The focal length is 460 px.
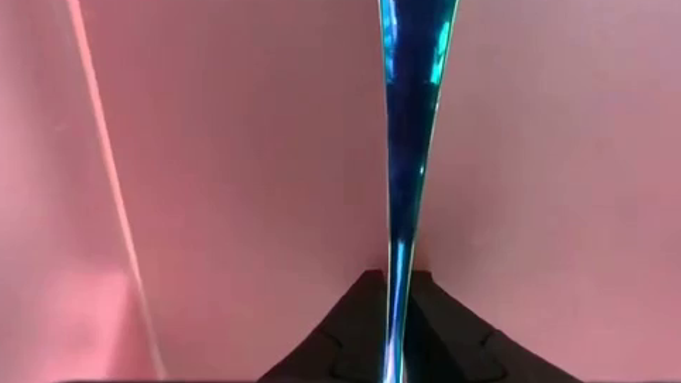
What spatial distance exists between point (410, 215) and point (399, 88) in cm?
2.6

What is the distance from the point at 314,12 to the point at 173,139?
40 mm

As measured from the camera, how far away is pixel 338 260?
10.4 cm

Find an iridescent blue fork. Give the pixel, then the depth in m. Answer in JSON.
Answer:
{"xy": [417, 84], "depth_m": 0.088}

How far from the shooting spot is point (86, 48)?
9.4cm

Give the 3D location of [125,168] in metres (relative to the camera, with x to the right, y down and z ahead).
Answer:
(-0.048, -0.005, 0.102)

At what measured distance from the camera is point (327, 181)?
3.84 inches

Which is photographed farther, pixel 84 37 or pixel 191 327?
pixel 191 327

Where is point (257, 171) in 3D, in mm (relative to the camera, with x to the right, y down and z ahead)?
(-18, -4, 99)

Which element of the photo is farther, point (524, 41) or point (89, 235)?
point (89, 235)

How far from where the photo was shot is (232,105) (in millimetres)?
94

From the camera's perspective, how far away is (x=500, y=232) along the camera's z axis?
0.320 feet

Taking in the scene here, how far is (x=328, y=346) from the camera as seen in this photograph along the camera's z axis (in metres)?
0.07

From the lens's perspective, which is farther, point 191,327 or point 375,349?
point 191,327

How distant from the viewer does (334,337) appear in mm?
71

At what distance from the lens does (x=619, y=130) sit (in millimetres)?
87

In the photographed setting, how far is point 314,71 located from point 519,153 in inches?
1.70

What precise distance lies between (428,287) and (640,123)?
51 millimetres
